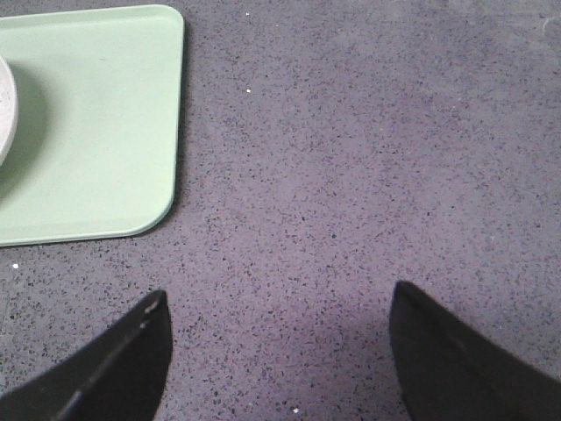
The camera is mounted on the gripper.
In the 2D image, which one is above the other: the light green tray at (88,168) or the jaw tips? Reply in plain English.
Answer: In the 2D image, the light green tray at (88,168) is above the jaw tips.
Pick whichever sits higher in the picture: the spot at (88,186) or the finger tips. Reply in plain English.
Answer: In the picture, the spot at (88,186) appears higher than the finger tips.
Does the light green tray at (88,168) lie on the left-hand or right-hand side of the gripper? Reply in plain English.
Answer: Measured against the claw, the light green tray at (88,168) lies left.
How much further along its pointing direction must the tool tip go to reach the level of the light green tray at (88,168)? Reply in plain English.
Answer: Only counting the approach direction, the light green tray at (88,168) is forward of the fingertip plane by 250 mm.
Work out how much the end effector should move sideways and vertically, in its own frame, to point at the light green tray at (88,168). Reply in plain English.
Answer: To line the gripper up with the light green tray at (88,168) in its own frame, it should move 163 mm to the left and 32 mm down.
